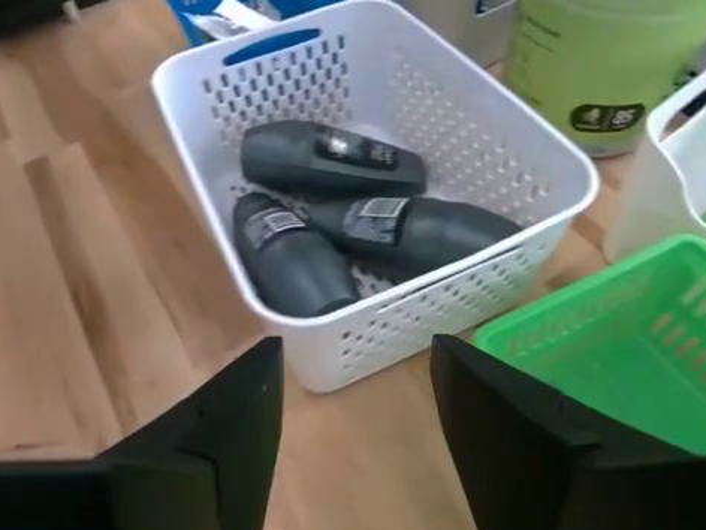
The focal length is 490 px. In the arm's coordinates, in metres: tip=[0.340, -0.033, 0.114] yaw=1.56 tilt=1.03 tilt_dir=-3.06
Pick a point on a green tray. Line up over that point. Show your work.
Green tray: pixel (669, 352)
Spot straight below the gripper: (383, 491)
Error right in the picture ≈ 0.137 m
Error up in the picture ≈ 0.056 m
Picture right, in the arm's axes = (cos(yaw), sin(yaw)) = (cos(1.56), sin(1.56)) = (0.011, 1.000)
Picture up, in the arm's axes = (-sin(yaw), cos(yaw)) = (-1.000, 0.011)
Move = error right × picture right + error up × picture up = 0.137 × (0.011, 1.000) + 0.056 × (-1.000, 0.011) = (-0.054, 0.138) m
Goal = tip + move = (0.340, -0.033) + (-0.054, 0.138) = (0.286, 0.105) m
Length of the move = √((-0.054)² + 0.138²) = 0.148 m
Lined up to begin with (within 0.02 m)? 0.148 ≥ 0.02, so no
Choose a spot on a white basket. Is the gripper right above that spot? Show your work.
White basket: pixel (512, 142)
Spot straight below the gripper: (383, 491)
Error right in the picture ≈ 0.073 m
Error up in the picture ≈ 0.135 m
Picture right, in the arm's axes = (cos(yaw), sin(yaw)) = (cos(1.56), sin(1.56)) = (0.011, 1.000)
Picture up, in the arm's axes = (-sin(yaw), cos(yaw)) = (-1.000, 0.011)
Move = error right × picture right + error up × picture up = 0.073 × (0.011, 1.000) + 0.135 × (-1.000, 0.011) = (-0.134, 0.074) m
Goal = tip + move = (0.340, -0.033) + (-0.134, 0.074) = (0.206, 0.041) m
Length of the move = √((-0.134)² + 0.074²) = 0.153 m
Lined up (within 0.02 m)? 0.153 ≥ 0.02, so no
